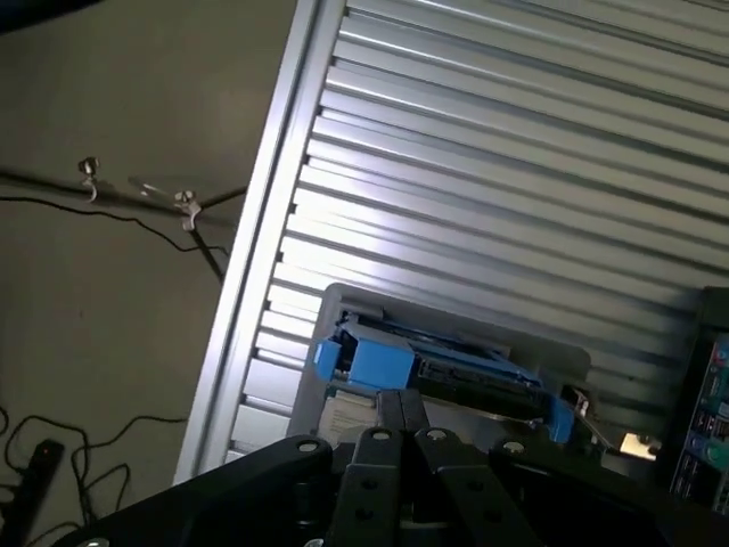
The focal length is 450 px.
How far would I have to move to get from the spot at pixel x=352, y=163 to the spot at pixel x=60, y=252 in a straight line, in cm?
120 cm

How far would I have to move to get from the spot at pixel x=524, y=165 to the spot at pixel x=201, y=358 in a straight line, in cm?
108 cm

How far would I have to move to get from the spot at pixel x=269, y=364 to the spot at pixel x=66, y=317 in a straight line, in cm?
115 cm

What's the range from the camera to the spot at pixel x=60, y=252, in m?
1.22 m

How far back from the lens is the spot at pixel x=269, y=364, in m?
0.36 m

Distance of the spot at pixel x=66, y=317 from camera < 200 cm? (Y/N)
Y

